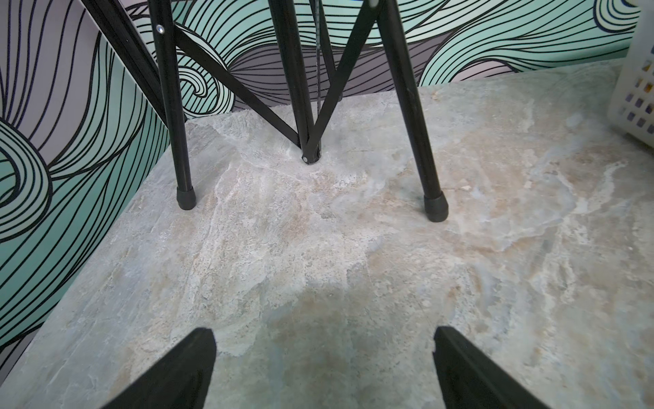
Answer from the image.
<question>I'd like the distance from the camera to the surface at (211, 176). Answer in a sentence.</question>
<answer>Seen from the camera, the surface at (211, 176) lies at a depth of 29.8 centimeters.</answer>
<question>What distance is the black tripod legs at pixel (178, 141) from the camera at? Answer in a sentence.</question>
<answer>The camera's distance to the black tripod legs at pixel (178, 141) comes out to 21.6 centimeters.</answer>
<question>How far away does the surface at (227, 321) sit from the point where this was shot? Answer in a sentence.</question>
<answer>The depth of the surface at (227, 321) is 17.6 centimeters.</answer>
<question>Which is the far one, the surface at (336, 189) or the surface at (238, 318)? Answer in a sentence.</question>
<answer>Of the surface at (336, 189) and the surface at (238, 318), the one with the larger depth is the surface at (336, 189).</answer>
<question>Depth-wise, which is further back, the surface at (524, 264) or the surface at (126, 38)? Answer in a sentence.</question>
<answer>Between the surface at (126, 38) and the surface at (524, 264), the one that lies farther from the camera is the surface at (126, 38).</answer>
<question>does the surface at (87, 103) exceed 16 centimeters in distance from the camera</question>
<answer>yes</answer>
